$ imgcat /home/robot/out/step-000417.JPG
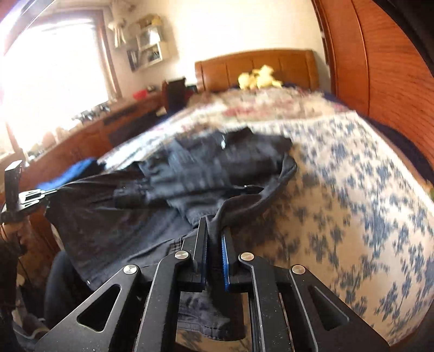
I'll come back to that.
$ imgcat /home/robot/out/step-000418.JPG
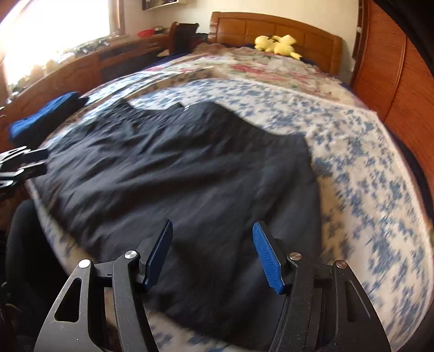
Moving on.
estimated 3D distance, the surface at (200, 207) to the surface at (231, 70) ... 842 millimeters
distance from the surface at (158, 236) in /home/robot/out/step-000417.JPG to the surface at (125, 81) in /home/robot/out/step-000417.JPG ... 2285 millimeters
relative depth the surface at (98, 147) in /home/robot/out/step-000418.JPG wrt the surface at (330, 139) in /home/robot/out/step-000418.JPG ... -102 millimeters
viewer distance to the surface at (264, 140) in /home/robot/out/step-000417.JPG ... 459 millimeters
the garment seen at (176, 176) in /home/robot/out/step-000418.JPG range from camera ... 199 millimeters
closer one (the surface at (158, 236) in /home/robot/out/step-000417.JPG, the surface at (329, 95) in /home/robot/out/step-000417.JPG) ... the surface at (158, 236) in /home/robot/out/step-000417.JPG
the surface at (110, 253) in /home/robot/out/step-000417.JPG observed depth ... 259 millimeters
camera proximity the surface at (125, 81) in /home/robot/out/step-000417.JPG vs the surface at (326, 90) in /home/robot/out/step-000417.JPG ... the surface at (326, 90) in /home/robot/out/step-000417.JPG
